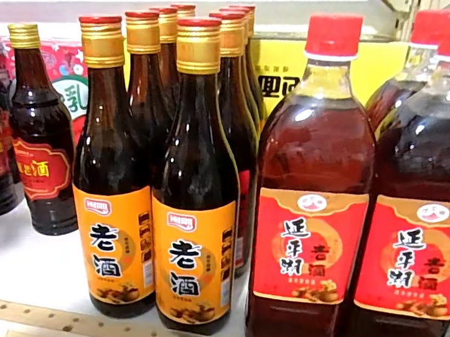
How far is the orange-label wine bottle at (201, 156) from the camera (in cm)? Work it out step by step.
Edges: (195, 17), (195, 333)
Physical size ≈ 24.8 cm
Apparent size = 333 - 17 = 316 px
Focal length ≈ 380 px
Distance = focal length · physical size / apparent size = 380 · 24.8 / 316 = 29.8 cm
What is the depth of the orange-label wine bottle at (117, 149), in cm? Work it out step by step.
Edges: (106, 17), (116, 318)
Physical size ≈ 25.2 cm
Apparent size = √((116 - 106)² + (318 - 17)²) = 301 px
Distance = focal length · physical size / apparent size = 380 · 25.2 / 301 = 31.8 cm
